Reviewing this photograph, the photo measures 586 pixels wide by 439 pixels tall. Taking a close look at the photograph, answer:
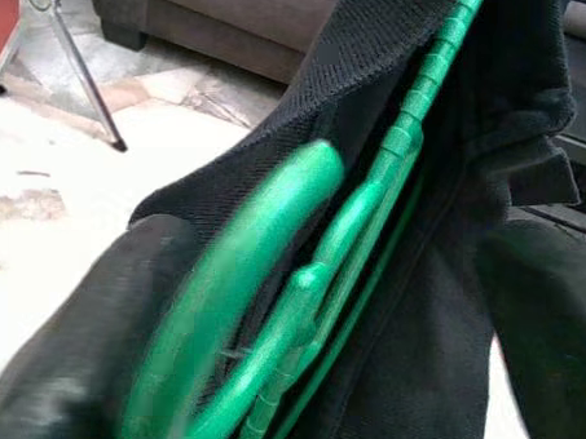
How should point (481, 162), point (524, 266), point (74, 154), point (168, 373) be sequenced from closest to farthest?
point (168, 373), point (524, 266), point (481, 162), point (74, 154)

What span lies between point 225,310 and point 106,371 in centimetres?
1.6

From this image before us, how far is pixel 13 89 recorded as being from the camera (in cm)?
133.4

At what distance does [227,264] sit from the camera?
2.57 inches

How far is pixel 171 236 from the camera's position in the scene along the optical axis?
8.4cm

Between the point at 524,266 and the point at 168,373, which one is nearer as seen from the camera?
the point at 168,373

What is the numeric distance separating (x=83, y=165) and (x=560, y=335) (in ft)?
4.09

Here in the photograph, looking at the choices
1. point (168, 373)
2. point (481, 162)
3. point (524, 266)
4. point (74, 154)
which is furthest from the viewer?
point (74, 154)

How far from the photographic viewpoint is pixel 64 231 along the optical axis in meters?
1.05

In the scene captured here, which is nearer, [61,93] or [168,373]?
[168,373]

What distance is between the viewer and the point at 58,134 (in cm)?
125.2

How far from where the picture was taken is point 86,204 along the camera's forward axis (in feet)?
3.65

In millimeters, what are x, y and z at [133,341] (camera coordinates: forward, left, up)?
(66, 20, -15)

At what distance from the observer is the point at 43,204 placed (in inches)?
42.80

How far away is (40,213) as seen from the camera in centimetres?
107.0

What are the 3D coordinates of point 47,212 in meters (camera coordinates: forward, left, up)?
(1.077, 0.504, 0.015)

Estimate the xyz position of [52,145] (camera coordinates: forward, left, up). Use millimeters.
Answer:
(1220, 561, 174)

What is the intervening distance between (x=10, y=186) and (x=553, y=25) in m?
1.17

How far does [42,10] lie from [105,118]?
25.8cm

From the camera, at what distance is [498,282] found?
0.299ft

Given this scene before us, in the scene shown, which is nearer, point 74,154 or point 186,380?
point 186,380

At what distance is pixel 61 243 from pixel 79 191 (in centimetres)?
14.9

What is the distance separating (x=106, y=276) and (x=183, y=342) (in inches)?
0.68
